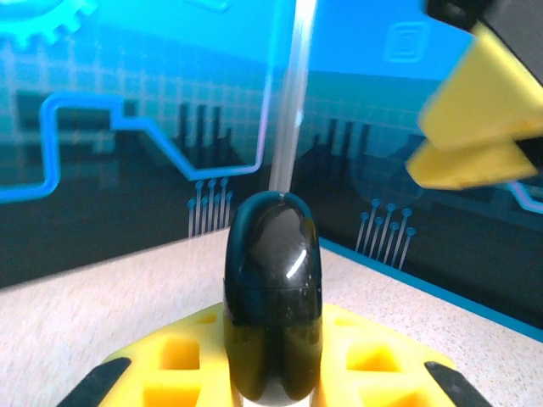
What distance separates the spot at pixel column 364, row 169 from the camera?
772 mm or so.
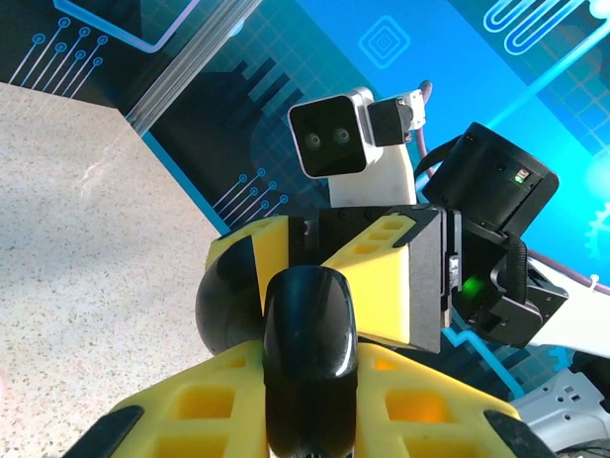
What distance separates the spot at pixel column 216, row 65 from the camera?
797 mm or so.
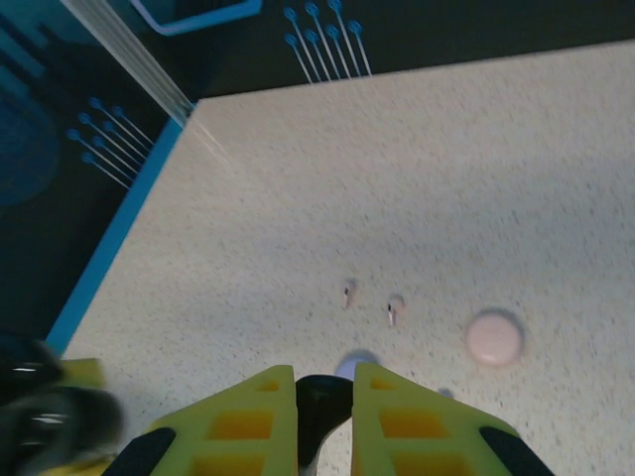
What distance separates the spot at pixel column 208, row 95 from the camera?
799 mm or so.
